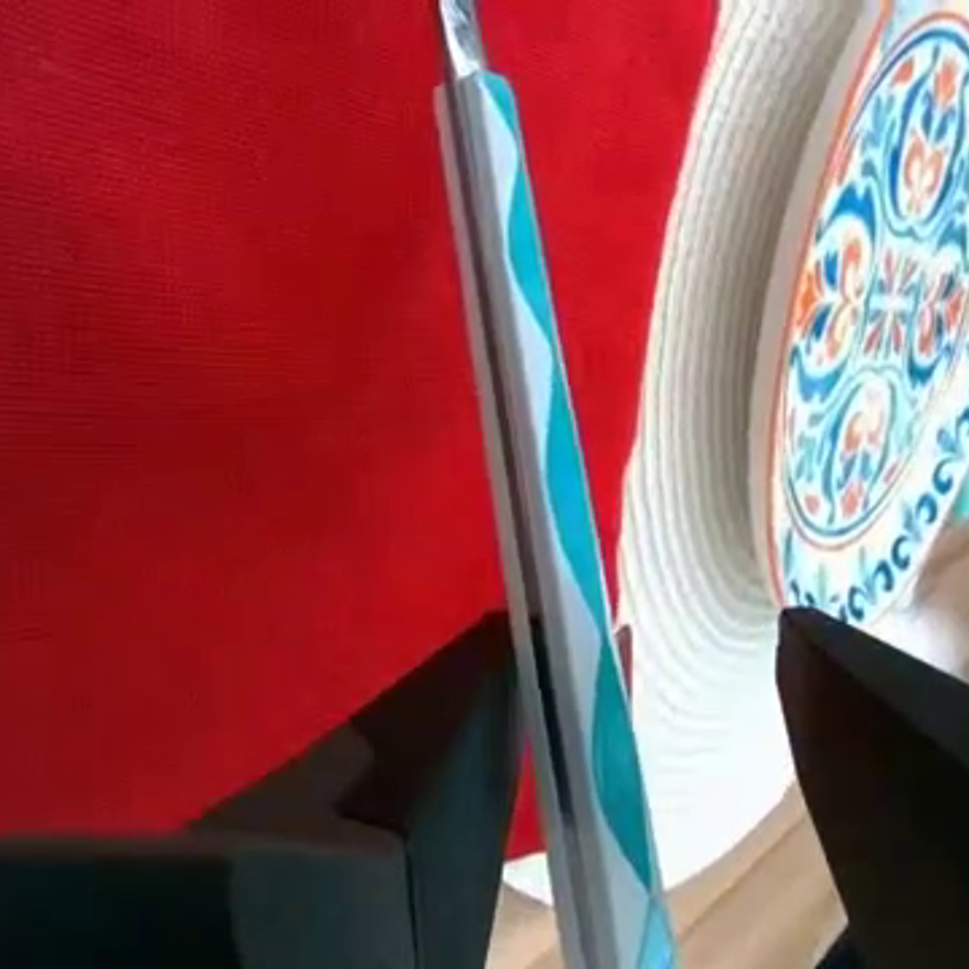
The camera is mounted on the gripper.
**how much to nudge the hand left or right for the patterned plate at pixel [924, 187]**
About 0.091 m to the right.

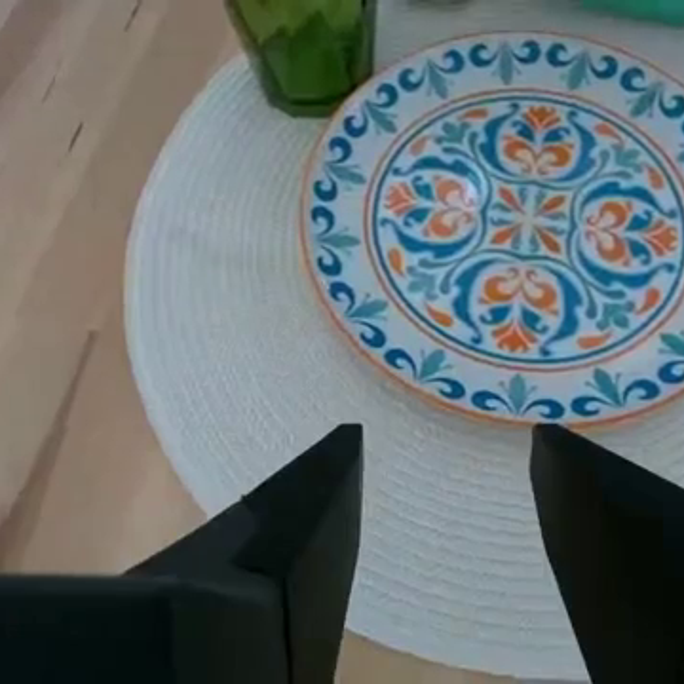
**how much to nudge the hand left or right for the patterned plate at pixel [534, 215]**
About 0.054 m to the right.

